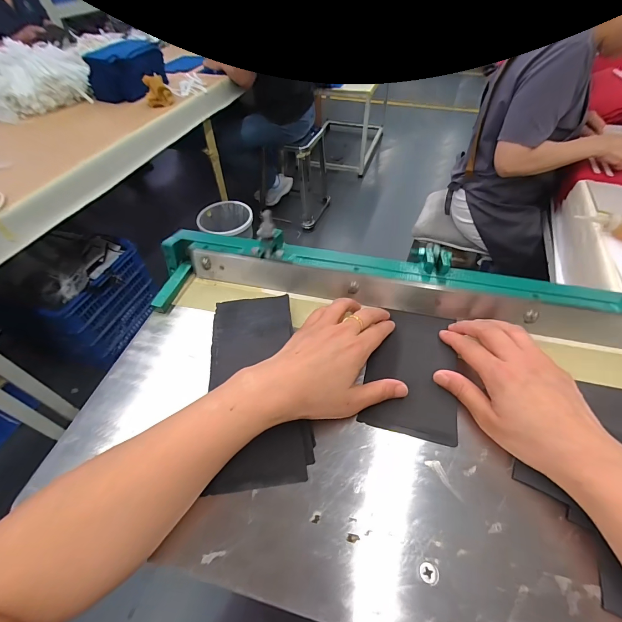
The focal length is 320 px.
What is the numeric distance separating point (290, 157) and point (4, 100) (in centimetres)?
132.6

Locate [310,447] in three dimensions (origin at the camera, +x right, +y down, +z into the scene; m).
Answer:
(-0.001, 0.115, 0.272)

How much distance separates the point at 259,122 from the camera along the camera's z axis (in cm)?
157.1

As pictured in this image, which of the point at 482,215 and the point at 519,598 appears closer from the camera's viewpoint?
the point at 519,598

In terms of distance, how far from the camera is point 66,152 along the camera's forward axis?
4.197ft

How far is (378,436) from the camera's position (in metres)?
0.279

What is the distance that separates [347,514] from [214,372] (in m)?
0.175

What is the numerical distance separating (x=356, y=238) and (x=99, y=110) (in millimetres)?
1430

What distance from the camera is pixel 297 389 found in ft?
0.816

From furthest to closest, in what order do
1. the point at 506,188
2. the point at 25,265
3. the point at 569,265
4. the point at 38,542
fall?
the point at 25,265, the point at 506,188, the point at 569,265, the point at 38,542

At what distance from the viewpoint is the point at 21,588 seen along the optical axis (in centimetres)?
18.0

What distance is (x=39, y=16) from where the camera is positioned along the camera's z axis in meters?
1.783

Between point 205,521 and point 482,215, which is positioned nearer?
point 205,521

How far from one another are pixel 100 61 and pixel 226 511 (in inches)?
60.92

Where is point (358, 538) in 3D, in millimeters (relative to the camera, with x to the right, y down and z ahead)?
(35, 166, 235)

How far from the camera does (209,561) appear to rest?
0.227 meters

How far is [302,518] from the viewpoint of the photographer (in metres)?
0.243

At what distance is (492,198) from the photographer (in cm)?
93.1

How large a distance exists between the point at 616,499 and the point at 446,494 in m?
0.102

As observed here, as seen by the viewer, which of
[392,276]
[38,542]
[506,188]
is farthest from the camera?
[506,188]

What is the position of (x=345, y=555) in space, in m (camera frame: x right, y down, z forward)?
(0.024, 0.173, 0.228)

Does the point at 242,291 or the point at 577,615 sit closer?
the point at 577,615
